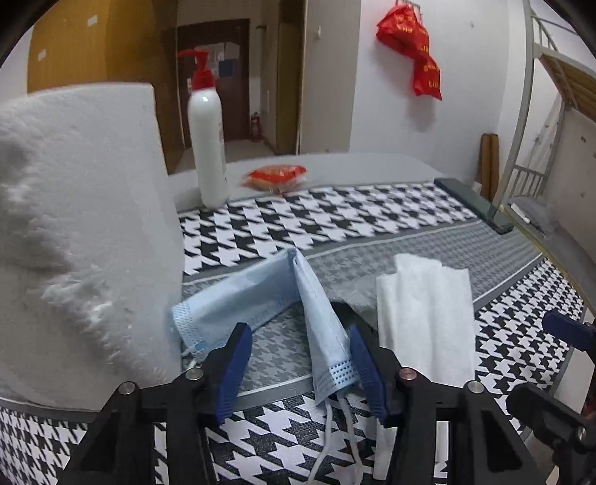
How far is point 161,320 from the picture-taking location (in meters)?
0.114

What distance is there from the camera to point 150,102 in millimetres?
130

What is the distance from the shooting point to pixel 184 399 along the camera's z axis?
0.191 ft

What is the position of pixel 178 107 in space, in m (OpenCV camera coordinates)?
(-1.692, -1.969, 2.741)

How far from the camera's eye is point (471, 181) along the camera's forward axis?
176.6 cm

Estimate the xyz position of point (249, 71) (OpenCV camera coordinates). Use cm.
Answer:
(-71.0, -254.0, 284.5)

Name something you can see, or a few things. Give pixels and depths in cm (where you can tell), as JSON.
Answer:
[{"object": "white pump bottle", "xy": [208, 145], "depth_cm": 23.8}, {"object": "white foam block", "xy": [71, 235]}, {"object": "white folded tissue", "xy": [427, 313], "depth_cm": 11.5}, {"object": "red packet", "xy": [277, 176], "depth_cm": 31.2}, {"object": "light blue face mask", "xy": [266, 294], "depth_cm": 14.9}]

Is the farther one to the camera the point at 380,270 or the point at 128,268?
the point at 380,270

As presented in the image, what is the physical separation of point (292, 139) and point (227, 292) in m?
2.746

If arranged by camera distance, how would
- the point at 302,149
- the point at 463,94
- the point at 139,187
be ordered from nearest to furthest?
the point at 139,187 < the point at 463,94 < the point at 302,149

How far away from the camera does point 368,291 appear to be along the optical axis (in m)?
0.161

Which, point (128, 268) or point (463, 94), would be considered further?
point (463, 94)

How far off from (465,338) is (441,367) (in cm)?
2.8

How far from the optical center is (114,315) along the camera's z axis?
66mm

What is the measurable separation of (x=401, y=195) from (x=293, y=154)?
254.0 cm

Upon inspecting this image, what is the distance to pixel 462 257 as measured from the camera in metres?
0.227

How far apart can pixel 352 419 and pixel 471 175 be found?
235.1 centimetres

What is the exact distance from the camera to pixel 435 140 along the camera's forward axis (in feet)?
4.567
